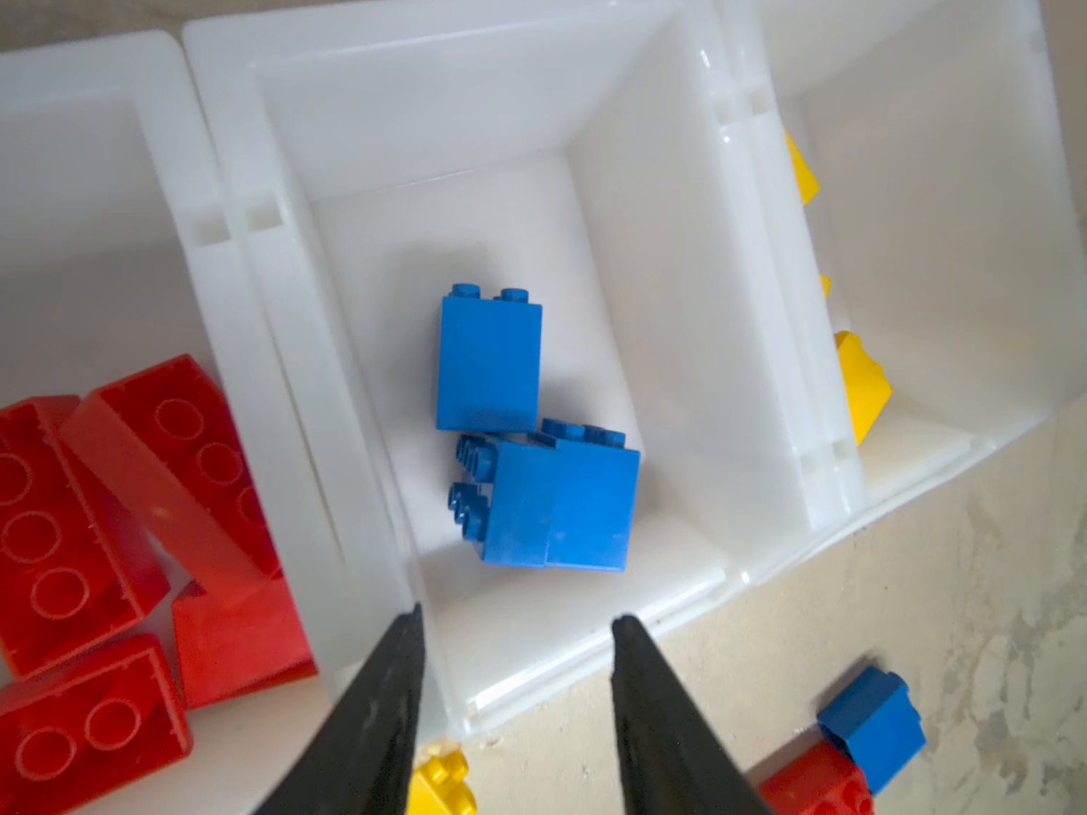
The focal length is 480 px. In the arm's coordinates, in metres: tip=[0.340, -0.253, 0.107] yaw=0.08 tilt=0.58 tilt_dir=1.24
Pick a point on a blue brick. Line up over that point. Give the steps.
Blue brick: at (546, 493)
Spot straight below the gripper: (457, 535)
Error right in the image: about 0.019 m
Error up in the image: about 0.022 m
Image right, in the arm's axes = (cos(yaw), sin(yaw)) = (cos(0.08), sin(0.08)) = (0.997, 0.080)
Image up, in the arm's axes = (-sin(yaw), cos(yaw)) = (-0.080, 0.997)
Move = error right * image right + error up * image up = 0.019 * (0.997, 0.080) + 0.022 * (-0.080, 0.997) = (0.017, 0.023) m
Target = tip + move = (0.340, -0.253) + (0.017, 0.023) = (0.357, -0.230) m
Length of the move = sqrt(0.017^2 + 0.023^2) = 0.029 m
Already lined up (within 0.02 m)? 0.029 >= 0.02, so no
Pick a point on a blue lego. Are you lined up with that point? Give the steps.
Blue lego: at (489, 332)
Spot straight below the gripper: (457, 535)
Error right in the image: about 0.004 m
Error up in the image: about 0.066 m
Image right, in the arm's axes = (cos(yaw), sin(yaw)) = (cos(0.08), sin(0.08)) = (0.997, 0.080)
Image up, in the arm's axes = (-sin(yaw), cos(yaw)) = (-0.080, 0.997)
Move = error right * image right + error up * image up = 0.004 * (0.997, 0.080) + 0.066 * (-0.080, 0.997) = (-0.001, 0.066) m
Target = tip + move = (0.340, -0.253) + (-0.001, 0.066) = (0.339, -0.187) m
Length of the move = sqrt((-0.001)^2 + 0.066^2) = 0.066 m
Lined up (within 0.02 m)? 0.066 >= 0.02, so no
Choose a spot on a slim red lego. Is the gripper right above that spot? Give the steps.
Slim red lego: at (53, 556)
Spot straight below the gripper: (457, 535)
Error right in the image: about -0.113 m
Error up in the image: about 0.008 m (measured in the arm's xy plane; from this camera angle, the point appears below the landing spot)
Image right, in the arm's axes = (cos(yaw), sin(yaw)) = (cos(0.08), sin(0.08)) = (0.997, 0.080)
Image up, in the arm's axes = (-sin(yaw), cos(yaw)) = (-0.080, 0.997)
Move = error right * image right + error up * image up = -0.113 * (0.997, 0.080) + 0.008 * (-0.080, 0.997) = (-0.113, -0.001) m
Target = tip + move = (0.340, -0.253) + (-0.113, -0.001) = (0.227, -0.254) m
Length of the move = sqrt((-0.113)^2 + (-0.001)^2) = 0.113 m
Lined up (within 0.02 m)? 0.113 >= 0.02, so no
